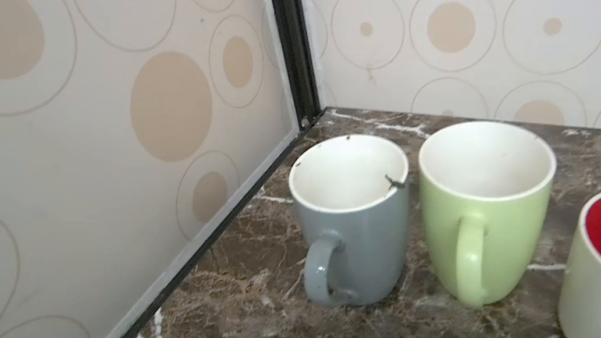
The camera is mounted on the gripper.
(1) Suppose the robot spins its wrist half a turn around the camera's viewing axis. Would the grey ceramic mug seen at (x=347, y=180) then appear right or left of the pale green ceramic mug seen at (x=486, y=163)?
Solution: Right.
(2) Suppose someone at the camera is told the grey ceramic mug seen at (x=347, y=180) is leftward of the pale green ceramic mug seen at (x=486, y=163). Were they told the truth?
Solution: Yes.
